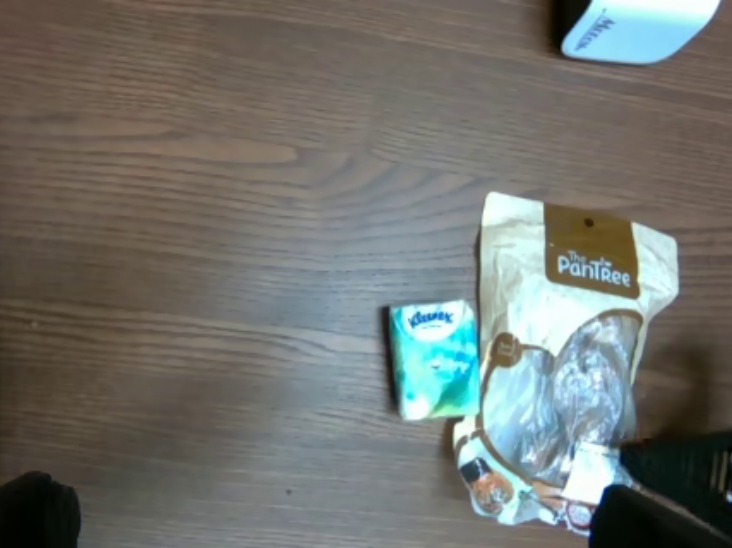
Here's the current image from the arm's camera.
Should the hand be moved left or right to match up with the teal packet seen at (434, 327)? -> Right.
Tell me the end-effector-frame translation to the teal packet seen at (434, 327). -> Right: 2.6 inches, then down: 3.7 inches, then forward: 9.6 inches.
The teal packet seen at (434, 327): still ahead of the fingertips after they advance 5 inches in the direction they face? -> Yes.
